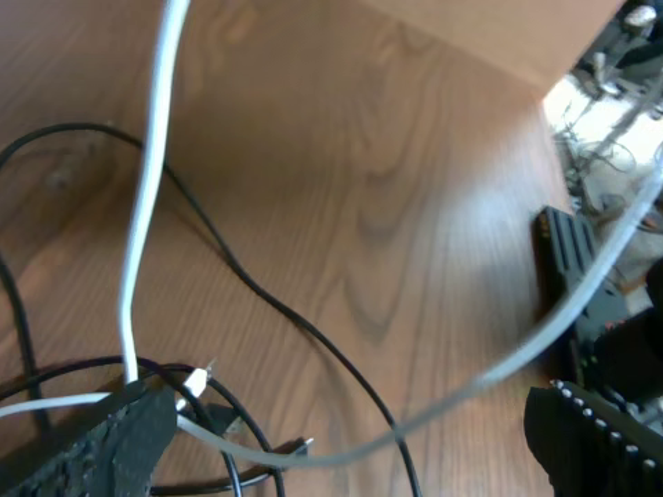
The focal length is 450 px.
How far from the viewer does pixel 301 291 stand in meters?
0.343

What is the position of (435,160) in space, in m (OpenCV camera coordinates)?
(0.120, -0.101, 0.510)

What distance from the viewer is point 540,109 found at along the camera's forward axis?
0.701m

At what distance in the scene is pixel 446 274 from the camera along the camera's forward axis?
406 mm

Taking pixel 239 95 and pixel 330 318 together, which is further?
pixel 239 95

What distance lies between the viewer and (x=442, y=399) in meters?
0.326

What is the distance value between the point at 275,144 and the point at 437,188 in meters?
0.176

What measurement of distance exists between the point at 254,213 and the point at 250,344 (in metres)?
0.117

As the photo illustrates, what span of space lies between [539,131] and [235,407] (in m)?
0.592

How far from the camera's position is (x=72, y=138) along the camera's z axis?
1.177 ft

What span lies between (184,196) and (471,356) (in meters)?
0.263

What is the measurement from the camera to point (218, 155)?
0.400 m

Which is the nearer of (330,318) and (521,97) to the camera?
(330,318)

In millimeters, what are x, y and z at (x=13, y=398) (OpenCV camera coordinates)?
(-168, 79, 243)

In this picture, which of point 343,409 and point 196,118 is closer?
point 343,409

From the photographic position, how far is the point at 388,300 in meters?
0.365

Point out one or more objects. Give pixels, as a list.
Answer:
- white cable (158,140)

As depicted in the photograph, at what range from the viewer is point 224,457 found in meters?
0.252
